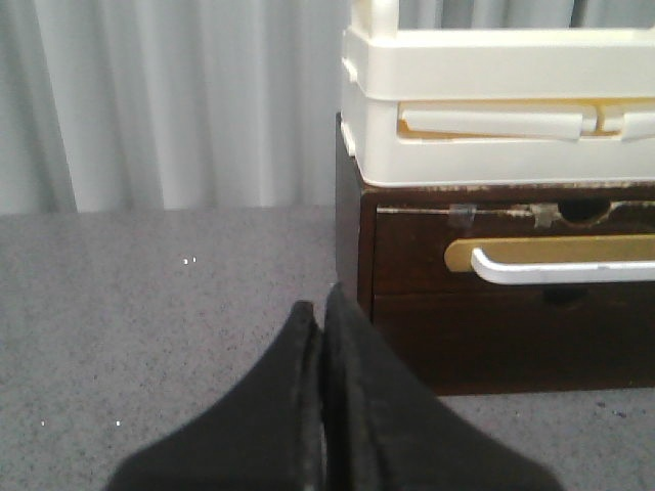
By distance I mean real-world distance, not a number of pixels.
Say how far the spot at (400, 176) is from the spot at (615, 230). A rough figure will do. That's roughly 18cm.
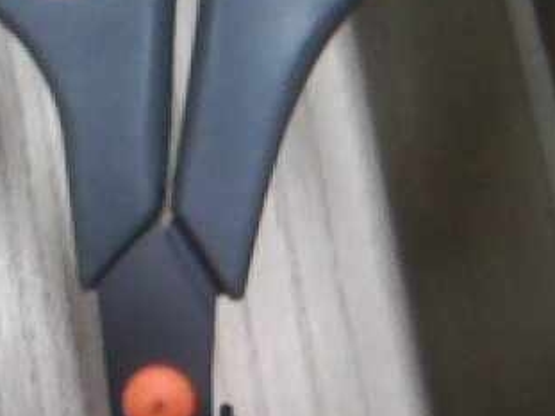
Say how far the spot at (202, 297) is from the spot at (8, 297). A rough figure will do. That's roughly 7cm.
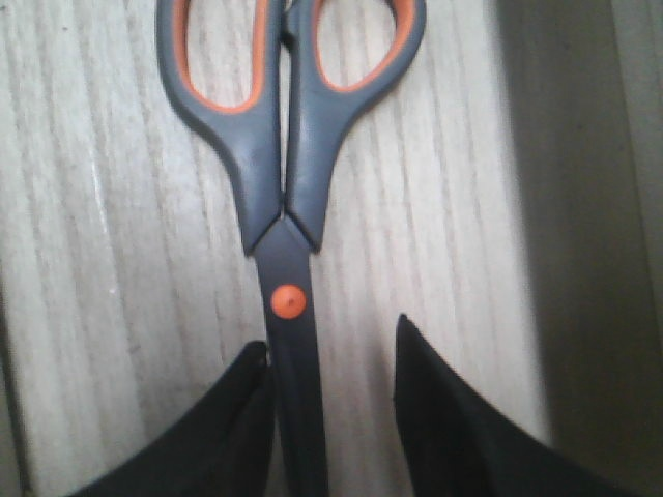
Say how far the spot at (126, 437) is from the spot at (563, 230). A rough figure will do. That's roughly 15cm.
